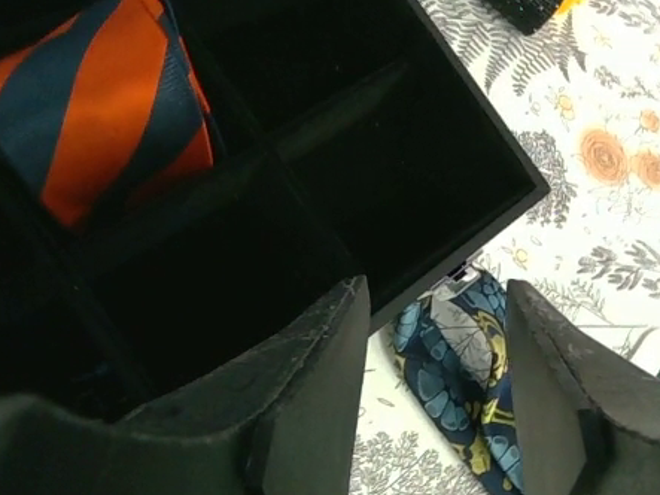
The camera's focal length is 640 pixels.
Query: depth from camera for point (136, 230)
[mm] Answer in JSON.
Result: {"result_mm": 243}
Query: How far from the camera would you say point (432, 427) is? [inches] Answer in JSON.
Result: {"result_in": 12.1}
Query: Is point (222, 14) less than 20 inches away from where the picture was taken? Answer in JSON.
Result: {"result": true}
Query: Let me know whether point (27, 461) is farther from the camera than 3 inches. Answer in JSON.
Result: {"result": false}
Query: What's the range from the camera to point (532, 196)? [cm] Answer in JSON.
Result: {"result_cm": 26.8}
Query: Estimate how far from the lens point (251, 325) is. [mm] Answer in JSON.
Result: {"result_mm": 295}
